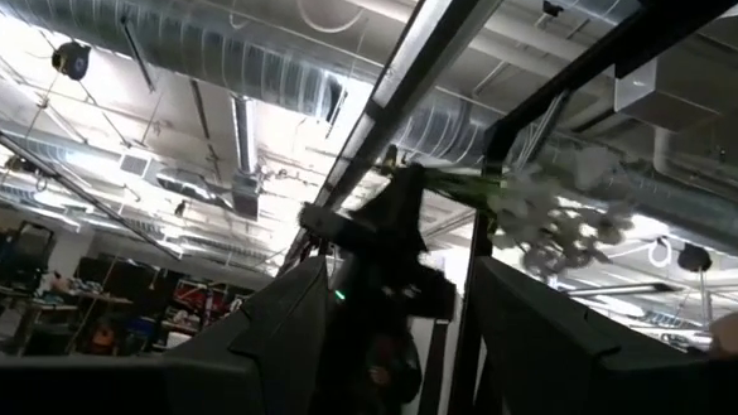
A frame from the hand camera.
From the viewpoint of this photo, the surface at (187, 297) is 17 feet away.
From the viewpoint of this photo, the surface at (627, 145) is 9 feet away.
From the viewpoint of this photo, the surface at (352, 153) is 8 feet away.
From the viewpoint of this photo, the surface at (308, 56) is 8 feet away.
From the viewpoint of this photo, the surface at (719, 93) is 6 feet away.
